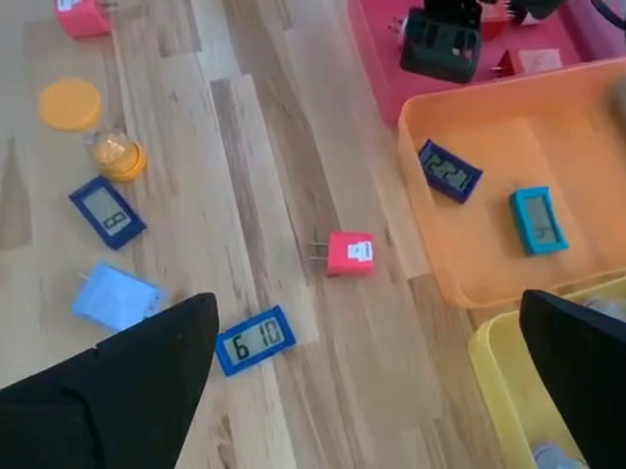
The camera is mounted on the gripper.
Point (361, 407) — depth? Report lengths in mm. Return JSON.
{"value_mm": 347}
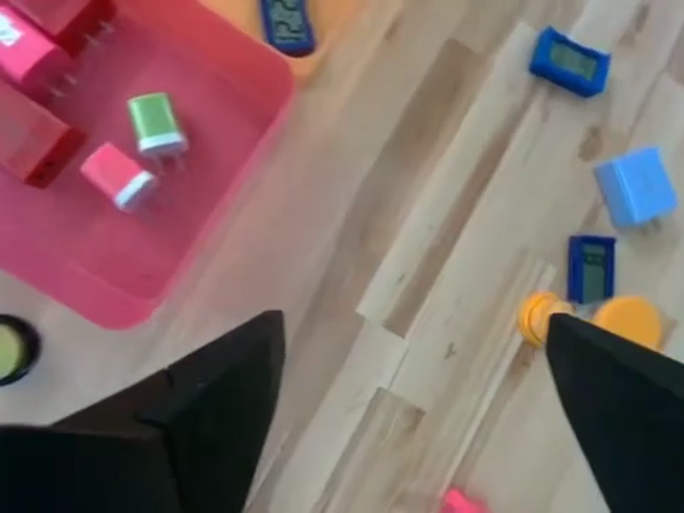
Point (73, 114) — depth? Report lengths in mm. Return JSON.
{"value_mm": 326}
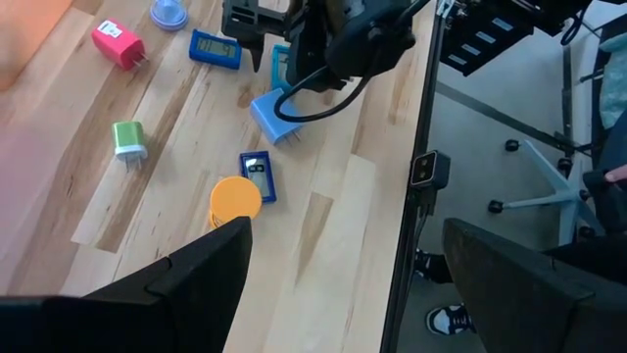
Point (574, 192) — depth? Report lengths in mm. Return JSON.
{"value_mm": 1481}
